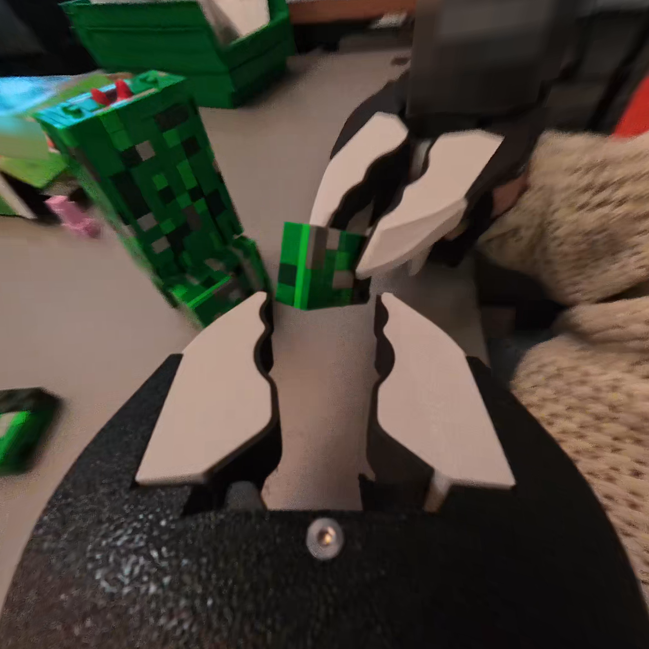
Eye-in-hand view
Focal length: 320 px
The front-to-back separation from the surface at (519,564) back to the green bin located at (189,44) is 39.3 cm.
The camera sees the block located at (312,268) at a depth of 11.7 cm.
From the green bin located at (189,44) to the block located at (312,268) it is 53.2 cm.
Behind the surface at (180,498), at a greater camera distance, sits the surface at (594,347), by 14.4 cm.
